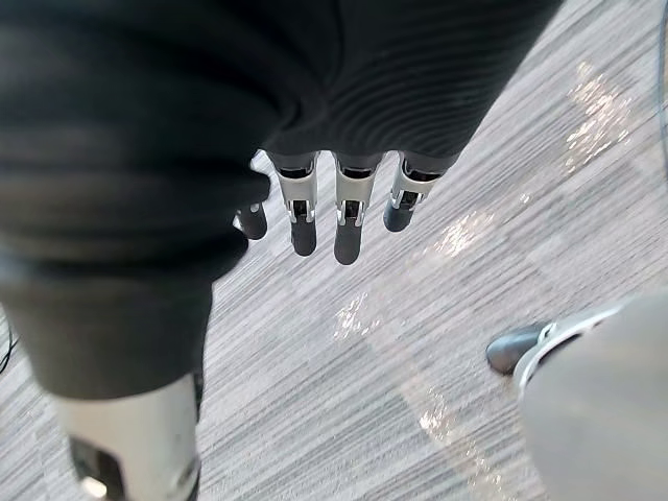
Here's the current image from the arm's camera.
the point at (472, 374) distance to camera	50 cm.
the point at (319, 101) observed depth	6 cm.
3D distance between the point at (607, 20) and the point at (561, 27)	7 cm.
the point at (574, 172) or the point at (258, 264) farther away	The point at (258, 264).
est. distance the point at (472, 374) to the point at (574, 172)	36 cm.
